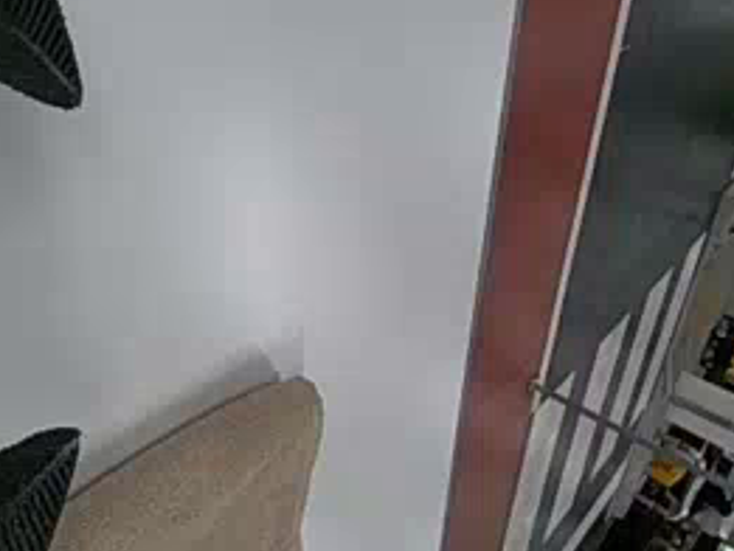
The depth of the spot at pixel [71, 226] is 0.24 metres.
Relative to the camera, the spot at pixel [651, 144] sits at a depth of 3.62 metres.
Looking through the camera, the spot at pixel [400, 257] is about 0.43 metres away.
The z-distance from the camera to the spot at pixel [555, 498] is 5.04 metres.
